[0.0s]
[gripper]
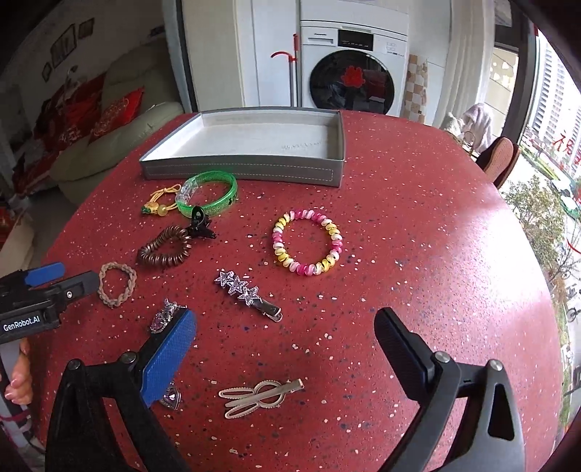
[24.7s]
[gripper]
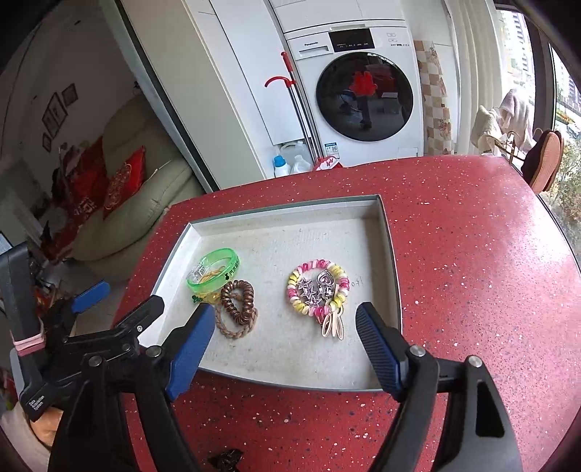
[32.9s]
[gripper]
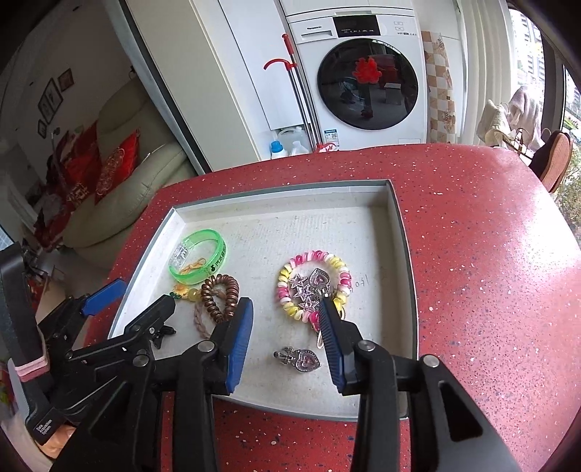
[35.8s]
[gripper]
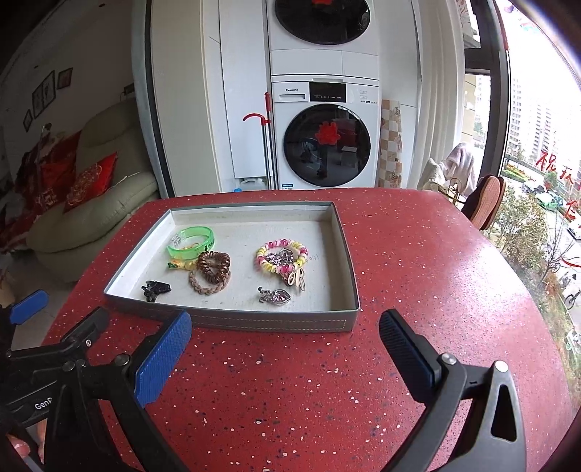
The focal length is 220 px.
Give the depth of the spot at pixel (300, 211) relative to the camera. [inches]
14.1 in.

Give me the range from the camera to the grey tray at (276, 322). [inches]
7.7 in.

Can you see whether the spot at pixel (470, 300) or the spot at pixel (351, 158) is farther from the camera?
The spot at pixel (351, 158).

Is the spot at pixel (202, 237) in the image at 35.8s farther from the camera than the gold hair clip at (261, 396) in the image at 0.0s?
Yes.

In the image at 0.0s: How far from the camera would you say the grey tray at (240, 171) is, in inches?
10.2 in.

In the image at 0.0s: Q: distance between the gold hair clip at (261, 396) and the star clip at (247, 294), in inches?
2.9 in.

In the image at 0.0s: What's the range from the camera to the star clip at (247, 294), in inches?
6.3 in.

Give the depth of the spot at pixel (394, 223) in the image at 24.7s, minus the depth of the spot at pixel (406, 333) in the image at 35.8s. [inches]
6.9 in.

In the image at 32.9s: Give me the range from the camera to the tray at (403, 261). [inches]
6.2 in.

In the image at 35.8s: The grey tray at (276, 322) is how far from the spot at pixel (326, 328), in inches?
1.9 in.

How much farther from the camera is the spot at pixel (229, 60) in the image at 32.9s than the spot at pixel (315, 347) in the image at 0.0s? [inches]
20.7 in.

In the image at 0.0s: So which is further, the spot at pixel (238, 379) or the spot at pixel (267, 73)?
The spot at pixel (267, 73).

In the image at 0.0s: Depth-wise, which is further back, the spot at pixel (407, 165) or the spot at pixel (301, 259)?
The spot at pixel (407, 165).

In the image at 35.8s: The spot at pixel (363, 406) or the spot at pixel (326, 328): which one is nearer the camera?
The spot at pixel (363, 406).

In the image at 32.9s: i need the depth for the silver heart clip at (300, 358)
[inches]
6.1 in.

